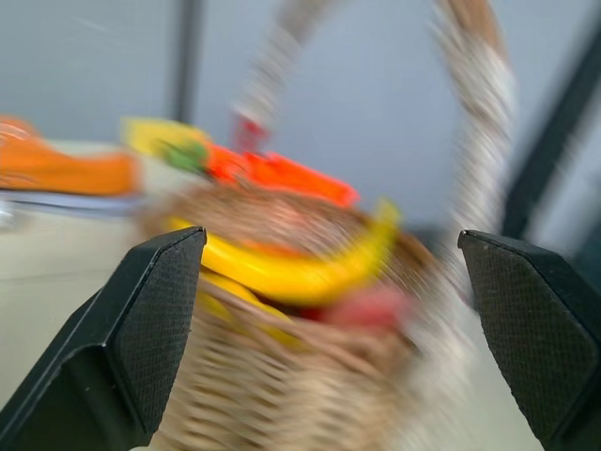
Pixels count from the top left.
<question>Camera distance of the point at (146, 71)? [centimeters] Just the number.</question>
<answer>81.0</answer>
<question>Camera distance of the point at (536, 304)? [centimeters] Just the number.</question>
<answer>6.9</answer>
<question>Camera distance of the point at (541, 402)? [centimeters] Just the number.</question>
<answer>6.7</answer>
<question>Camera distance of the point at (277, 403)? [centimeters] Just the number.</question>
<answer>15.1</answer>
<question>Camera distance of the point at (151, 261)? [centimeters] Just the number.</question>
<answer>7.0</answer>
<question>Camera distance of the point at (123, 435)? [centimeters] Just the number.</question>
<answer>6.3</answer>
